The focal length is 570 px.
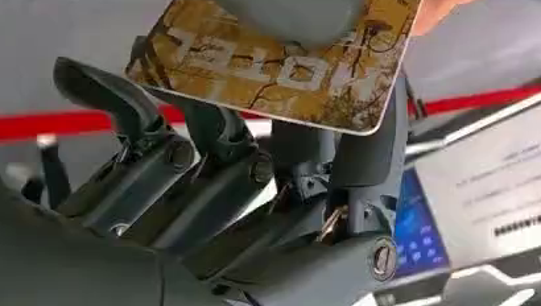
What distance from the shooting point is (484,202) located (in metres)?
7.678

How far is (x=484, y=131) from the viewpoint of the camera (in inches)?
298.08

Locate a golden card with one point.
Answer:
(310, 46)

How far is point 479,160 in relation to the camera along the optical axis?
301.65 inches

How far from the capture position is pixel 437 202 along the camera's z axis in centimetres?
826.5

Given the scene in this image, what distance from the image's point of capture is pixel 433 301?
8.469 meters

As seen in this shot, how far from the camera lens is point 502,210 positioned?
748.0 centimetres
